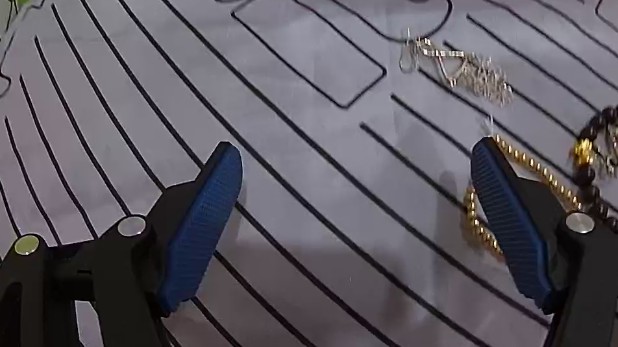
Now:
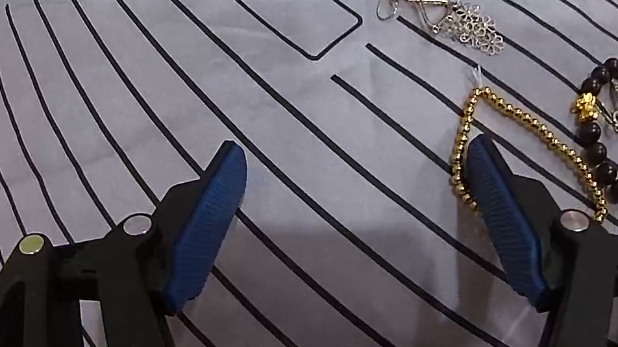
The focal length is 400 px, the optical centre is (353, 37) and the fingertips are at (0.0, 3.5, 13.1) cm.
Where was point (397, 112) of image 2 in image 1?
[419, 158]
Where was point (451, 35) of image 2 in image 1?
[466, 87]
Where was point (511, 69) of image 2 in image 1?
[518, 118]
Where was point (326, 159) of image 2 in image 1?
[355, 200]
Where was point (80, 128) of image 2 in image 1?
[120, 164]
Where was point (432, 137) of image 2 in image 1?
[450, 181]
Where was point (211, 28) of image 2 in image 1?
[245, 75]
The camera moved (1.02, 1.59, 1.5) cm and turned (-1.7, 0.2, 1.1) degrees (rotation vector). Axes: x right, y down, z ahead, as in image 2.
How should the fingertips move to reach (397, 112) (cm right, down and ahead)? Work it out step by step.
Match in image 1: (419, 158)
Lens distortion: too large to triangulate
Depth by eye ~ 13.1 cm
Right of the camera = (x - centre x) * depth / focal length = (397 - 353) * 13.1 / 400 = 1.4 cm
Down from the camera = (y - centre y) * depth / focal length = (112 - 37) * 13.1 / 400 = 2.5 cm
From the fingertips = (right, down, depth) - fingertips = (1.4, 2.5, 13.1) - (0.0, 3.5, 13.1) = (1.4, -1.0, 0.0) cm
Would closing now pinch that exact spot? yes
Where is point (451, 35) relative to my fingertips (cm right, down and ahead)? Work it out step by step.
Match in image 1: (466, 87)
Lens distortion: small
Without the rotation = (466, 87) rotated by (1.7, -0.2, -1.1) degrees = (465, 73)
Parallax in y = 73 - 35 = 38 px
Pixels from centre = 73 - 37 = 36 px
Depth = (focal length * move down - pixels from centre * move ahead) / parallax = (400 * 1.59 - 36 * 1.5) / 38 = (636 - 54) / 38 = 582 / 38 = 15.3 cm
Right of the camera = (x - centre x) * depth / focal length = (451 - 353) * 15.3 / 400 = 3.7 cm
Down from the camera = (y - centre y) * depth / focal length = (35 - 37) * 15.3 / 400 = -0.1 cm
From the fingertips = (right, down, depth) - fingertips = (3.7, -0.1, 15.3) - (0.0, 3.5, 13.1) = (3.7, -3.6, 2.2) cm
Would closing now pinch that exact spot? no
